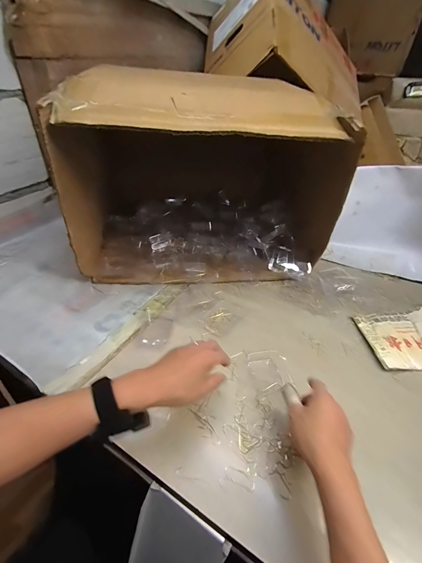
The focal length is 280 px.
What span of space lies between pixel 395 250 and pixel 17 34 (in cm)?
105.2

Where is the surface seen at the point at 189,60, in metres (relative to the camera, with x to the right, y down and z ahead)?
(-0.085, -0.863, 1.077)

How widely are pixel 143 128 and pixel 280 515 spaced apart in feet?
1.97

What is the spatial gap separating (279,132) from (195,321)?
1.267 ft

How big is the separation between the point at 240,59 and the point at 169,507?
1122mm

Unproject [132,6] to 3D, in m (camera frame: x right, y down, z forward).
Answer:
(-0.223, -0.781, 0.784)

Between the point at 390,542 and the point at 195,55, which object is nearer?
the point at 390,542

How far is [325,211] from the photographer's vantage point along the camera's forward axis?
2.116 feet

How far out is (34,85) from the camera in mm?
669

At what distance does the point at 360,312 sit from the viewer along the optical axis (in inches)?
24.72

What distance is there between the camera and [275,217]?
29.70 inches

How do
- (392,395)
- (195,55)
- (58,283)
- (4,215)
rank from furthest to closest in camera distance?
(195,55) > (4,215) > (58,283) > (392,395)

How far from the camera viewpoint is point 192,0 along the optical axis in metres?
0.95

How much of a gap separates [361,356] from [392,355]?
2.29 inches

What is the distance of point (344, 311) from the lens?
2.081 feet

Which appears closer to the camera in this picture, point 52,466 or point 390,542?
point 390,542

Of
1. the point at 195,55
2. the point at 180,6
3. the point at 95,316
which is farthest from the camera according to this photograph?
the point at 195,55

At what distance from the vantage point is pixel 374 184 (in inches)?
31.69

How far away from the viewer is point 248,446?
0.40 m

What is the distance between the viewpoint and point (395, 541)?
13.73 inches

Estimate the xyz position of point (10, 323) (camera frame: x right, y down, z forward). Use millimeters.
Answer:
(-392, 81, 540)

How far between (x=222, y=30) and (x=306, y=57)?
351 mm

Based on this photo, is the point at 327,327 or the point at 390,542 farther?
the point at 327,327
